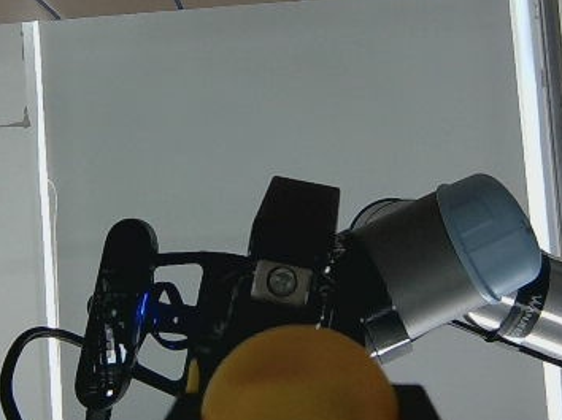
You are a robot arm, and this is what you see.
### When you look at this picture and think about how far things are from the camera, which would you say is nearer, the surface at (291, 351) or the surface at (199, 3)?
The surface at (291, 351).

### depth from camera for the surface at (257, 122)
2.53 metres.

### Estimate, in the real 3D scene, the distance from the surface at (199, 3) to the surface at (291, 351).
1.31 metres.

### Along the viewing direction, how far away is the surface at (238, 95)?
2.53 metres.

